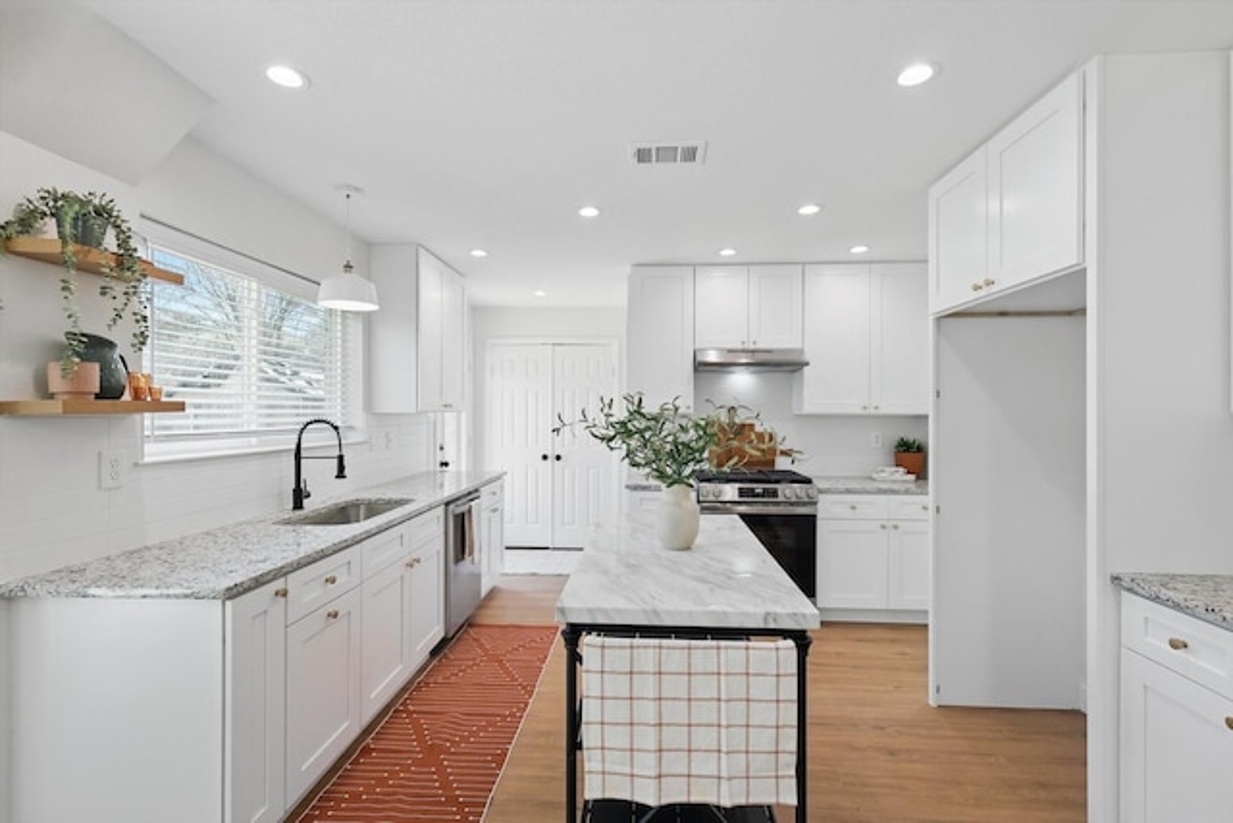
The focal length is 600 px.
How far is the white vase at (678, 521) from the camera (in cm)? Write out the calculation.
Edges: (680, 484), (679, 551)
Real span ≈ 23.5 cm
Apparent span = sqrt((680 - 679)^2 + (551 - 484)^2) = 67 px
Depth = focal length * real span / apparent span = 600 * 23.5 / 67 = 210.4 cm
